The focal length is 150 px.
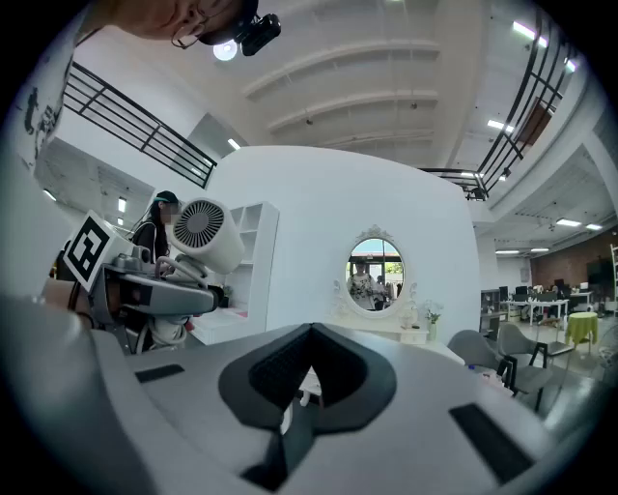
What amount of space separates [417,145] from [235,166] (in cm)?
516.9

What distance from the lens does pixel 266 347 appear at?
6.6 centimetres

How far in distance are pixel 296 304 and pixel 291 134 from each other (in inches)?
191.19

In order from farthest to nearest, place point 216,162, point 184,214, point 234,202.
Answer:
point 216,162 → point 234,202 → point 184,214

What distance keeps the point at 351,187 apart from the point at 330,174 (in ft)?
0.985

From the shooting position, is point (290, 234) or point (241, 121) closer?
point (290, 234)

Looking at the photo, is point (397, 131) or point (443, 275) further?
point (397, 131)

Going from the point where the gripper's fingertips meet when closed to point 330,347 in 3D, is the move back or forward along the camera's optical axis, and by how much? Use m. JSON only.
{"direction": "back", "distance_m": 0.028}

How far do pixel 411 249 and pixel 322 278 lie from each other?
0.753 meters

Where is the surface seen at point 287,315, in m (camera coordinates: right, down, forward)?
(-0.220, 0.617, 1.276)

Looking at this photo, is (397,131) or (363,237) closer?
(363,237)

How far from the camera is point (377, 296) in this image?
1.036 metres

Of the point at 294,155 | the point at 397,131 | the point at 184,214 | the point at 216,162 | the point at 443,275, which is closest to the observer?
the point at 184,214

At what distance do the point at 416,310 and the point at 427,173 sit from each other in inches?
48.28

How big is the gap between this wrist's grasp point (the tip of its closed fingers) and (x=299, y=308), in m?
1.228

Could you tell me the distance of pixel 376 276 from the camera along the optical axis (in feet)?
3.522

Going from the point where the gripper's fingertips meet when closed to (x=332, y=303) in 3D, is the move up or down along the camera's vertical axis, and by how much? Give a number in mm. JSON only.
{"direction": "down", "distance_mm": 379}

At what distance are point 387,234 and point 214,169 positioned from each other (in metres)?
3.622

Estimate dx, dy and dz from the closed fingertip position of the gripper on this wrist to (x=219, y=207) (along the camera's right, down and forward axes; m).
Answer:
(-0.086, -0.095, 0.025)

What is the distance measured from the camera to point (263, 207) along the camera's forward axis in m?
1.360

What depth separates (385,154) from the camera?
3755 mm

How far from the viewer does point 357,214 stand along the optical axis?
1.214 meters

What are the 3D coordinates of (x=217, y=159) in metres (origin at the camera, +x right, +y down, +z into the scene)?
(-2.383, -2.300, 3.012)

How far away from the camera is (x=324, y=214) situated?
1.343 meters

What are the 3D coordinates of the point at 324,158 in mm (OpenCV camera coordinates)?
(161, -1057, 1533)

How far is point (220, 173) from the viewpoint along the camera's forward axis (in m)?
2.486

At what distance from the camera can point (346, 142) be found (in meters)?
3.878
